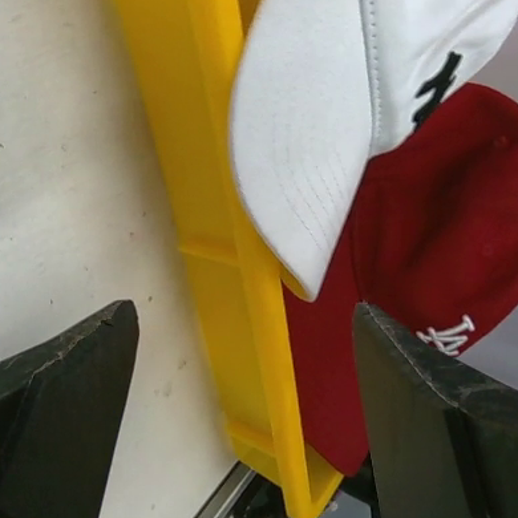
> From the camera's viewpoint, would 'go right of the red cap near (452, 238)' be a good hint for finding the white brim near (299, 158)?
No.
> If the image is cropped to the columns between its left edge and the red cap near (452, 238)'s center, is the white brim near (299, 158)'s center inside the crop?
Yes.
